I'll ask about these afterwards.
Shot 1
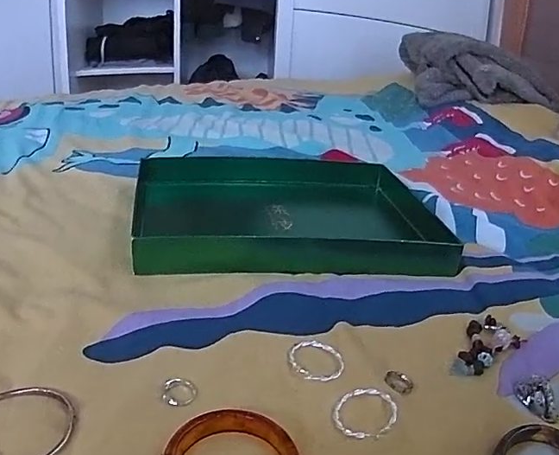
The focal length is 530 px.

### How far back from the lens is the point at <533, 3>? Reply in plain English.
It's about 136.2 cm away.

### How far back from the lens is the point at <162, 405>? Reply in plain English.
30.1 cm or so.

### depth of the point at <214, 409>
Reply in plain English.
Maybe 30.2 cm.

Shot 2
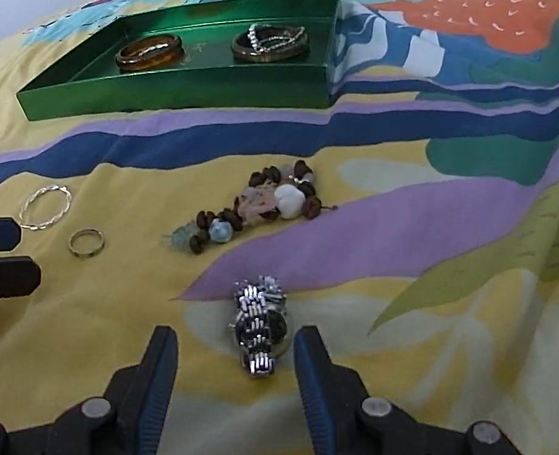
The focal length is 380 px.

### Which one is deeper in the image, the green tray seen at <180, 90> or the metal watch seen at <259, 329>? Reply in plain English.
The green tray, I'd say.

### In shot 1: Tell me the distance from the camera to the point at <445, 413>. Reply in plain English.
Approximately 31.8 cm.

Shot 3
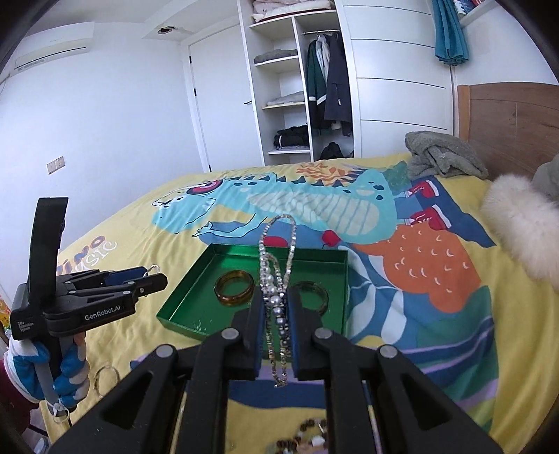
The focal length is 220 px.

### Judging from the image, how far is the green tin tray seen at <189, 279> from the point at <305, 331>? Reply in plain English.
Just about 37.0 cm.

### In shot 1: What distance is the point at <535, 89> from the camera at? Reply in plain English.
Depth: 100.3 cm.

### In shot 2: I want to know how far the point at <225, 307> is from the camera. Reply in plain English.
15.0 cm or so.

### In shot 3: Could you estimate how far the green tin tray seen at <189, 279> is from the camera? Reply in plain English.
It's about 39.4 cm away.

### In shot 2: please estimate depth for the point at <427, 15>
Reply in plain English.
Looks like 35.3 cm.

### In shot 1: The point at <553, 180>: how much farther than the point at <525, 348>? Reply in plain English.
24.5 cm behind.

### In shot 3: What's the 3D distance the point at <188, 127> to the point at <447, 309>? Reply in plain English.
Best guess: 275.1 cm.

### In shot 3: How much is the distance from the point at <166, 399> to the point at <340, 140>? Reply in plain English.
My estimate is 182.6 cm.

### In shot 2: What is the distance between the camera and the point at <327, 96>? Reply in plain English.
Approximately 24.7 cm.

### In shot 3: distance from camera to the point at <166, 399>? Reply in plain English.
Maybe 4.4 cm.

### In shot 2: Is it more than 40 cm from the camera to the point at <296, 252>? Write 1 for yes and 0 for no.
0

